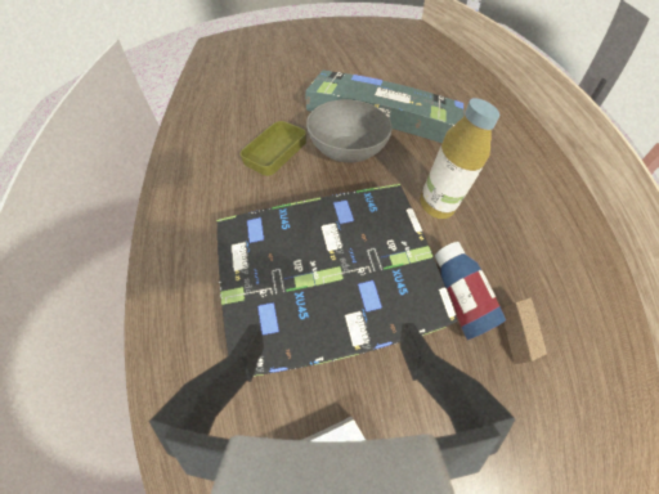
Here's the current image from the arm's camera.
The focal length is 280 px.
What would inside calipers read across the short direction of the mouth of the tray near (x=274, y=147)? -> About 2.1 inches.
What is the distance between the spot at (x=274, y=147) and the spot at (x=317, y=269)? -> About 8.3 inches.
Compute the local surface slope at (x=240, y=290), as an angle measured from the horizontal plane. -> About 0 deg.
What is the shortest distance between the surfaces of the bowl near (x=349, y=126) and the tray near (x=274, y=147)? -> About 0.6 inches.
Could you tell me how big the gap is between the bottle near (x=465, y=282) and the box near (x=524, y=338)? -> About 0.7 inches.
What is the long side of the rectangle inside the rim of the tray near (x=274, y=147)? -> About 3.3 inches.
